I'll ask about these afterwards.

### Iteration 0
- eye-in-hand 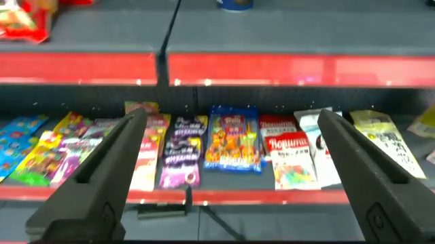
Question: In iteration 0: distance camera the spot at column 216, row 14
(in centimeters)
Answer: approx. 36.5 cm

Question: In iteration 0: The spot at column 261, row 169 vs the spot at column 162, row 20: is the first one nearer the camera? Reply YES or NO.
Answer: NO


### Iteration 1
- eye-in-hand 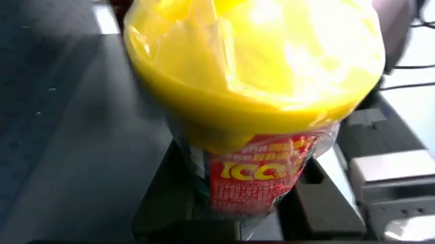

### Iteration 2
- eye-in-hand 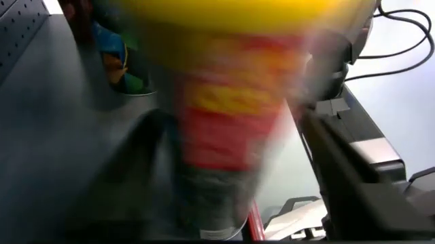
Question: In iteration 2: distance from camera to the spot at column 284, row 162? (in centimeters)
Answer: approx. 120.2 cm

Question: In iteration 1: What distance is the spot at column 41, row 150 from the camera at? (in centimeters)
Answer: approx. 28.6 cm

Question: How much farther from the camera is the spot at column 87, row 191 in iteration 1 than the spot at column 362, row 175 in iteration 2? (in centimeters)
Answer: 16.1 cm

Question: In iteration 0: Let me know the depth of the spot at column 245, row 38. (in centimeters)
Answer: approx. 30.4 cm

